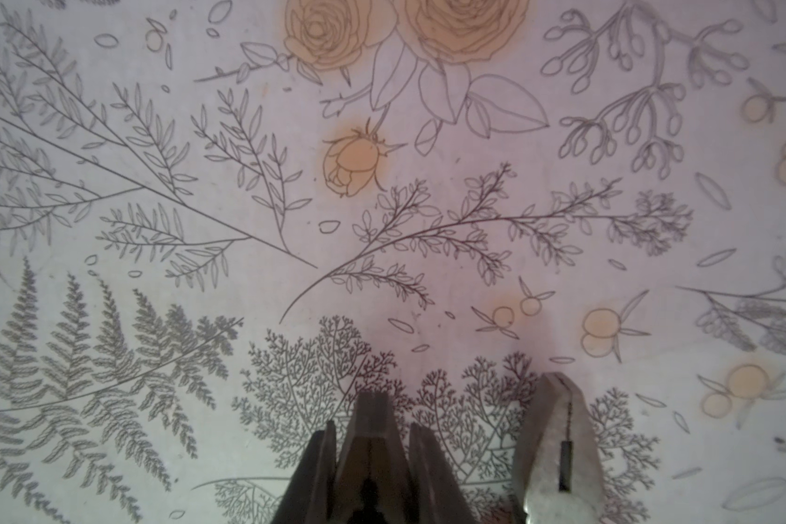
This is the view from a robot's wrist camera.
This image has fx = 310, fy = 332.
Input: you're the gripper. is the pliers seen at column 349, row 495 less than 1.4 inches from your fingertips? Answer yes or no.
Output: yes
